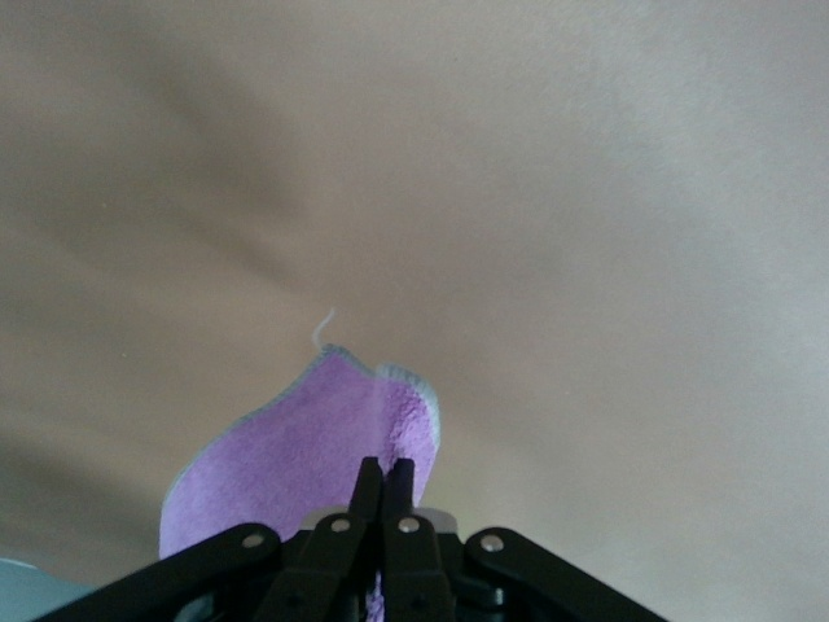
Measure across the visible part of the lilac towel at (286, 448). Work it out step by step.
Real size ~ 12.8 cm
Endpoints: (177, 480), (436, 405)
Apparent size = sqrt((436 - 177)**2 + (480 - 405)**2) = 270 px
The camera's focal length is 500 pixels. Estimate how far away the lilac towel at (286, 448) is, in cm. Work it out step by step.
Depth = focal length * real size / apparent size = 500 * 12.8 / 270 = 23.7 cm
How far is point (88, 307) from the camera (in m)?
0.35
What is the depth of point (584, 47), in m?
0.26
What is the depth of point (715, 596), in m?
0.72
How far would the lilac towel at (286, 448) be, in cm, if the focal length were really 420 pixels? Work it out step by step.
Depth = focal length * real size / apparent size = 420 * 12.8 / 270 = 19.9 cm
